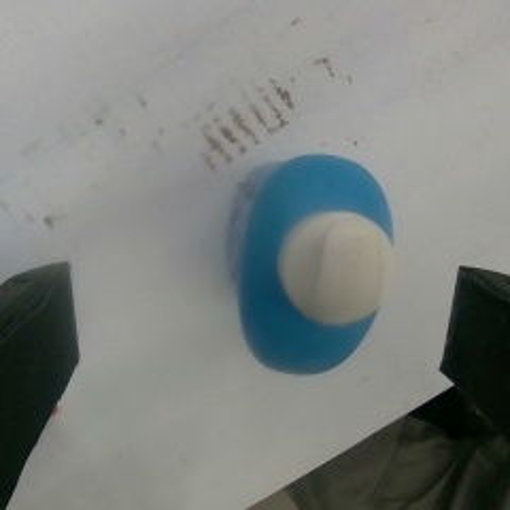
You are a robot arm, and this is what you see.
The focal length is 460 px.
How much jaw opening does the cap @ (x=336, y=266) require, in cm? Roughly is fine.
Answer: 3cm
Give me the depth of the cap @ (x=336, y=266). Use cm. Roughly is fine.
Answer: 12cm
